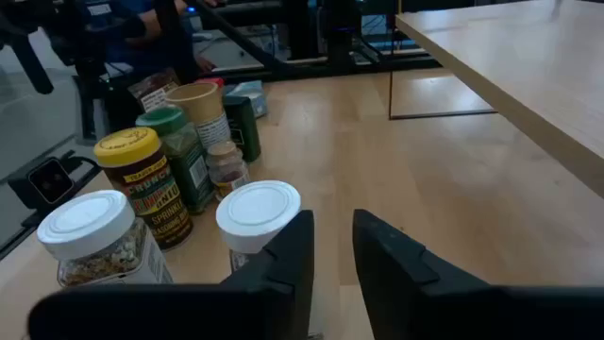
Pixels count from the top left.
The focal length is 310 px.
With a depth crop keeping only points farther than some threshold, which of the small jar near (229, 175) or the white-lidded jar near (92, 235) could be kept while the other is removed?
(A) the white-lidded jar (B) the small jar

B

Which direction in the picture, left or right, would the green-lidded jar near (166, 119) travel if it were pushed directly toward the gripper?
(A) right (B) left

A

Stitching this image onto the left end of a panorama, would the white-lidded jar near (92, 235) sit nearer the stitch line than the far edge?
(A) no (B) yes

A

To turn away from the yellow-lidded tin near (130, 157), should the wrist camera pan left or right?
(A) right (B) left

A

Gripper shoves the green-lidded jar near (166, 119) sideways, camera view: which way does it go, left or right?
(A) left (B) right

A

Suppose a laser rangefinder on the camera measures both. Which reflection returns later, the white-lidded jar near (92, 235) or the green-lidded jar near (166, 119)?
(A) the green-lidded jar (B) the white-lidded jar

A

